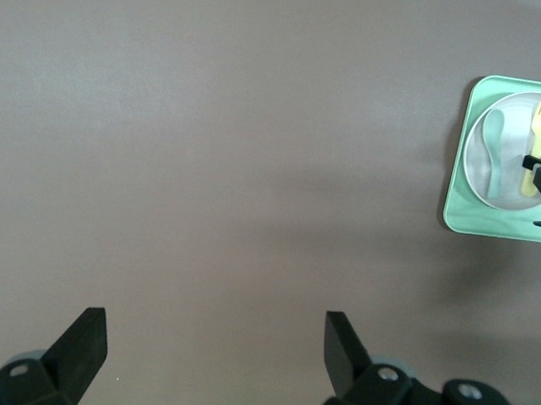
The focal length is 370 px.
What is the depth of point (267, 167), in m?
0.62
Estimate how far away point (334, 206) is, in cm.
63.3
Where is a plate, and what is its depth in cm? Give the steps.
Position in the image: (518, 106)
Endpoints: (503, 98), (503, 209)
Apparent size = 209 − 98 = 111 px
True size ≈ 18.8 cm
Distance from the camera = focal length × true size ÷ apparent size = 370 × 18.8 ÷ 111 = 62.7 cm
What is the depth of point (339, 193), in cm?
63.0
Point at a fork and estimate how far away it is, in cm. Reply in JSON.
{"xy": [529, 190], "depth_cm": 63.1}
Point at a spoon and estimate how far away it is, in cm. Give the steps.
Position in the image: (495, 120)
Endpoints: (493, 109), (493, 197)
Apparent size = 197 − 109 = 88 px
True size ≈ 14.9 cm
Distance from the camera = focal length × true size ÷ apparent size = 370 × 14.9 ÷ 88 = 62.6 cm
